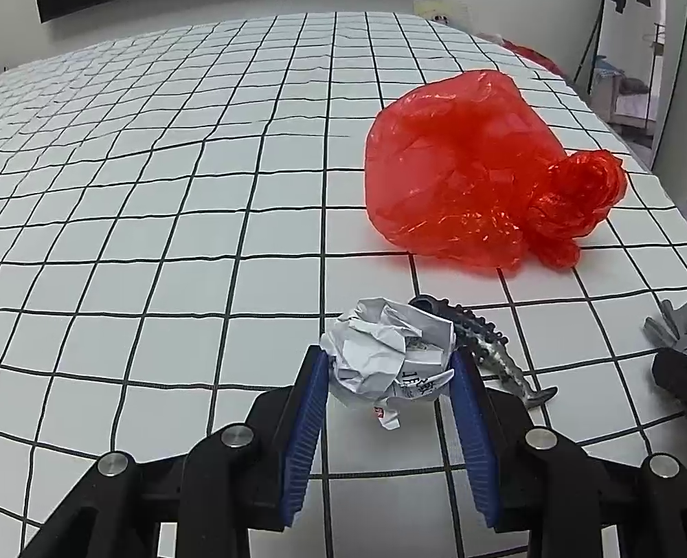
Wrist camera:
1. closest to cam between the checked table at [115, 239] and the red plastic bag at [479, 170]?
the red plastic bag
2. Which has the larger depth value, the crumpled white paper ball at [386, 352] or pixel [212, 161]?
pixel [212, 161]
3. Quick one: depth of pixel [597, 471]?
~6.6 cm
4. Who is nearer to the camera, pixel [487, 403] or pixel [137, 360]?
pixel [487, 403]
5. As seen in the photo, which lies farther from the camera: pixel [641, 71] or pixel [336, 425]?
pixel [641, 71]
6. Work out how far pixel [418, 176] is from the camera's viewpoint.
~18.0 cm
7. What's the 3D distance the crumpled white paper ball at [386, 352] to the checked table at [115, 239]?
~20.3 cm
